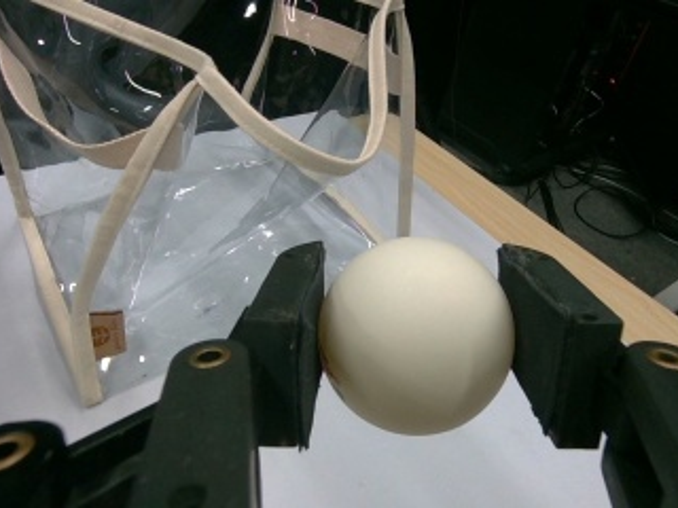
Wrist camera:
Find the distance between pixel <134, 178> and the camera. Use inches. -> 9.2
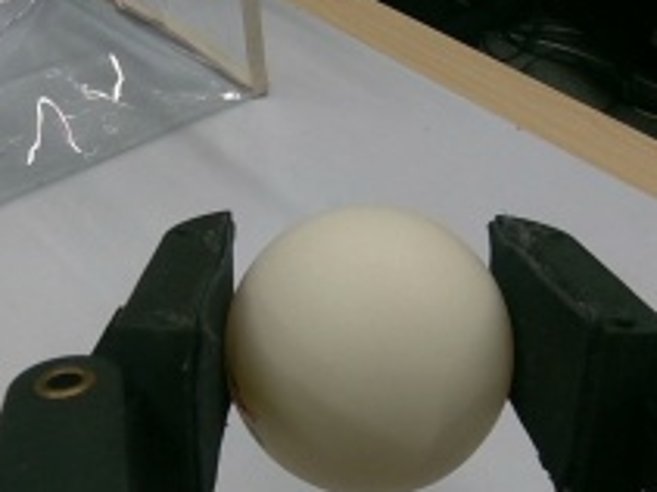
Find the distance between the cream ball near <365, 344> and the camera. Use inches. -> 3.2
